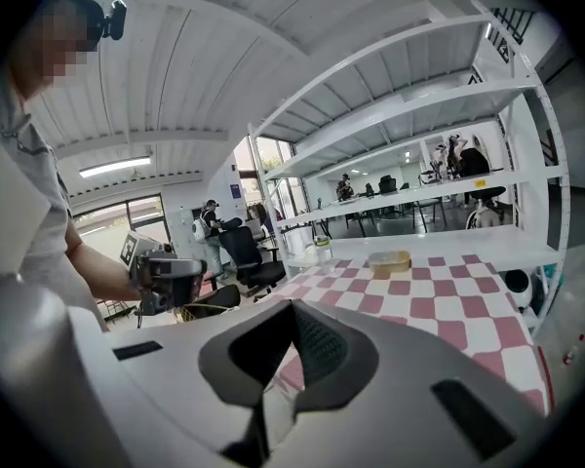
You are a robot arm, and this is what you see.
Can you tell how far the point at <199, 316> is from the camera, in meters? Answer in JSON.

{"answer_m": 0.98}

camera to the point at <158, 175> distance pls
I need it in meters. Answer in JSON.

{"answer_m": 2.68}

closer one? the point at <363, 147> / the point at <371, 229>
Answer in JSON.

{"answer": "point at <363, 147>"}

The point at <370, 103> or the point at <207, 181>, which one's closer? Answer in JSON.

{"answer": "point at <370, 103>"}

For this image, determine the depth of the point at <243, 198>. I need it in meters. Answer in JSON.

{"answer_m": 4.40}

